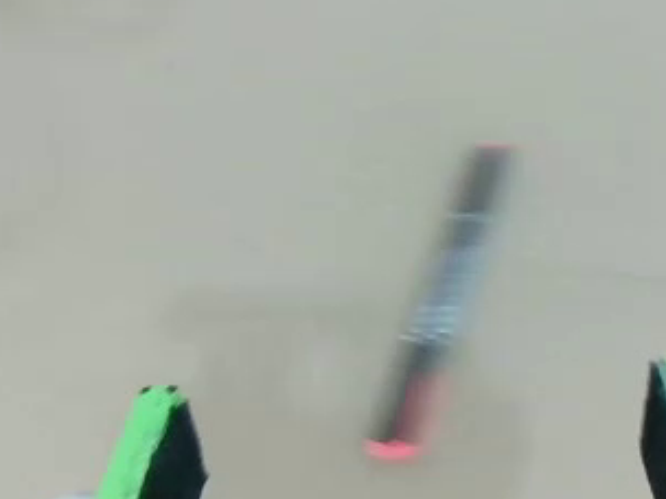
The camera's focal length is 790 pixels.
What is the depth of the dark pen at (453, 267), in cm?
32.2
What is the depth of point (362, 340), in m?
0.31
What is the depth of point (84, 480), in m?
0.27
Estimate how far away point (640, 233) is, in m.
0.34
